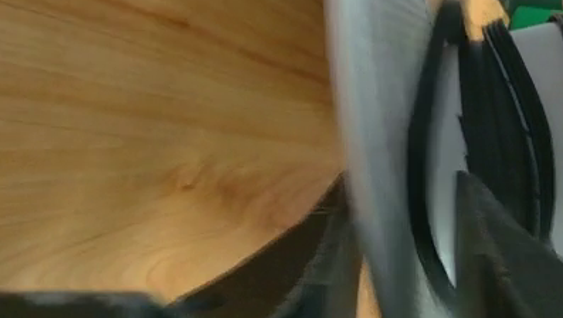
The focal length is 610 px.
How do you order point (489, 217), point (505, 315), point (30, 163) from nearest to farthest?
point (505, 315), point (489, 217), point (30, 163)

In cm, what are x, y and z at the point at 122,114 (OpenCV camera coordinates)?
(-3.3, -1.0, 14.3)

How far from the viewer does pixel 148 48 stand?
0.470 ft

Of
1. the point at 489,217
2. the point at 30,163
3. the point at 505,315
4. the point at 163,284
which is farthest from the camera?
the point at 163,284

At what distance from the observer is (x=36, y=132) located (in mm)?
126

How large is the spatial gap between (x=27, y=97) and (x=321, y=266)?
6.6cm

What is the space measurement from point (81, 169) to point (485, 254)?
86 millimetres

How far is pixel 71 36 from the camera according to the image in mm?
126

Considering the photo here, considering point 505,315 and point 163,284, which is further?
point 163,284

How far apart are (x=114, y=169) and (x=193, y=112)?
0.026 meters

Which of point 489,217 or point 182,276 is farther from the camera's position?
point 182,276

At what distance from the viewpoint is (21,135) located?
0.124 metres

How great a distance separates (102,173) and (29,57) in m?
0.032

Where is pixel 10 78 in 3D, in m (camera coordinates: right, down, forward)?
(-0.046, -0.014, 0.119)

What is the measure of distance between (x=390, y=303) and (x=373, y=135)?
0.033 meters

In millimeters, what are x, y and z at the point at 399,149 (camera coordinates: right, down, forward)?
(27, -2, 142)

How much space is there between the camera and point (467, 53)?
0.196m

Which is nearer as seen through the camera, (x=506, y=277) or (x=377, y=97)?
(x=506, y=277)

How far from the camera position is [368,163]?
12.0cm

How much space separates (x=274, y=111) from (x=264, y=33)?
0.086ft

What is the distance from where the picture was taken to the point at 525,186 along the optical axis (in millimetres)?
183

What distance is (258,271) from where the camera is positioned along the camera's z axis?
89mm

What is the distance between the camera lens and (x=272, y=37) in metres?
0.182
